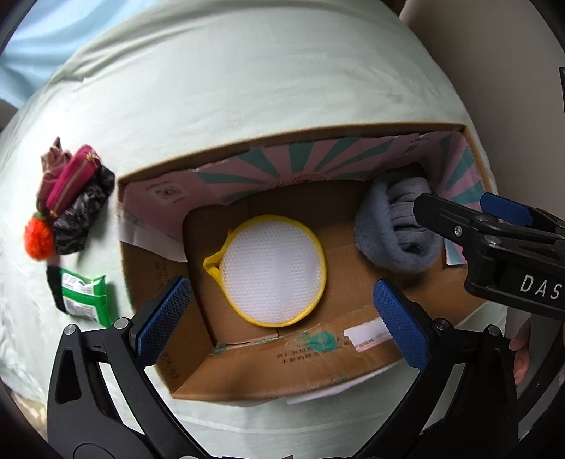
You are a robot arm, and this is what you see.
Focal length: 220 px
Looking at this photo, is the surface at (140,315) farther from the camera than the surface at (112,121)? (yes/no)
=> No.
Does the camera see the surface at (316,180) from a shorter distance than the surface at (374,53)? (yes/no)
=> Yes.
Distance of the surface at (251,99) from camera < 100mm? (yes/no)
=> No.
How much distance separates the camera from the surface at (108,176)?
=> Around 201mm.
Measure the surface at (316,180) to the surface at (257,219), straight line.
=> Just about 63mm.
